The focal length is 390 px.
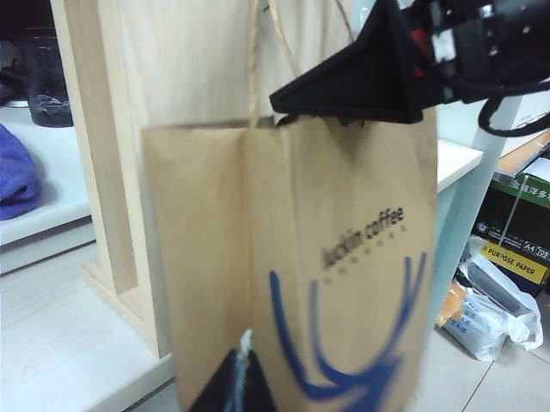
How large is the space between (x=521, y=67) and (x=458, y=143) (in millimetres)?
618

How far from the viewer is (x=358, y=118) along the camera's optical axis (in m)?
0.203

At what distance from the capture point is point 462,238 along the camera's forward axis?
77.1 centimetres

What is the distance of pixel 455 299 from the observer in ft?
3.340

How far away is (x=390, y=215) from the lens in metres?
0.288

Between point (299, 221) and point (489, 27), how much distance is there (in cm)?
12.6

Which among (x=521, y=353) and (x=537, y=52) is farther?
(x=521, y=353)

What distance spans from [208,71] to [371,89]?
0.305 ft

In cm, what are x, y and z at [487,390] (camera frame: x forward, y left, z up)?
(109.3, -57.3, -51.4)

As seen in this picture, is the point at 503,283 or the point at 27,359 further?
the point at 503,283

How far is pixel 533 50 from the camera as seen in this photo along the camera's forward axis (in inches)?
6.54

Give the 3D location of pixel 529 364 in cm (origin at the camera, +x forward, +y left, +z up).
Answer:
(118.3, -75.0, -47.7)

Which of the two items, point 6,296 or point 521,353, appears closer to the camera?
point 6,296

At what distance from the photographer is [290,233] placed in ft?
0.704

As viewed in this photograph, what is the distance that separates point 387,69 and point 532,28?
0.061 meters

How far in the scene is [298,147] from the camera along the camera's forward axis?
206mm

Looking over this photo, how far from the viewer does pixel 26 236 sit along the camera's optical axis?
33.5 centimetres

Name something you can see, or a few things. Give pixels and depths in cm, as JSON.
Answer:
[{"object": "wood-grain board", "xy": [185, 69], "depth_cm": 21.2}]
